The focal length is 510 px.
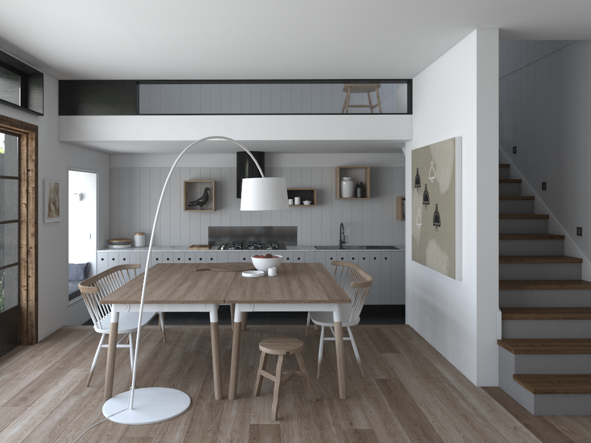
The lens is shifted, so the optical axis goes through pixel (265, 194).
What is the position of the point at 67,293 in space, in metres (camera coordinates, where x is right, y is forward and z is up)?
(-2.36, 6.07, -1.18)

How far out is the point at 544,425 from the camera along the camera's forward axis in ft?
11.1

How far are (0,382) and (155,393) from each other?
4.42 feet

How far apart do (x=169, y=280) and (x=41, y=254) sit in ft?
5.46

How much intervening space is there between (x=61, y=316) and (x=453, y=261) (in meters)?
4.34

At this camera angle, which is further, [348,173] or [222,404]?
[348,173]

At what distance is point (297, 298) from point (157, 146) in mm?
3514

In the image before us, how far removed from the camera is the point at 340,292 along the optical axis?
13.3 ft

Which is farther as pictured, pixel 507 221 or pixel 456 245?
pixel 507 221

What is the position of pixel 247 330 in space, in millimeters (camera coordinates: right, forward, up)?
(-200, 5725, -1535)

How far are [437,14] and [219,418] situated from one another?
128 inches

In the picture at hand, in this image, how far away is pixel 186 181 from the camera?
7.42 metres

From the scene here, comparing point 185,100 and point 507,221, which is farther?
point 185,100

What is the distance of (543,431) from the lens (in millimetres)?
3277

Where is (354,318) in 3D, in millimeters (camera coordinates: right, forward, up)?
(749, 4295, -1049)

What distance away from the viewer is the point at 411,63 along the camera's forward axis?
16.9 ft

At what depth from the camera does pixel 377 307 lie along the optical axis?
715 centimetres

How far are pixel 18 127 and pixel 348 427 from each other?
12.9ft

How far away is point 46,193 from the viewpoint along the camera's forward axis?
5.45m

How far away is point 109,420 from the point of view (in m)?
3.46

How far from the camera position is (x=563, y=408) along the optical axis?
352cm

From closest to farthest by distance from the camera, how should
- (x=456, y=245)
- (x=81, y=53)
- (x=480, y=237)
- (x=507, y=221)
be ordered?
(x=480, y=237)
(x=456, y=245)
(x=81, y=53)
(x=507, y=221)

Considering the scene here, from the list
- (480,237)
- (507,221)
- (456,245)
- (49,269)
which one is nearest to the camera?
(480,237)
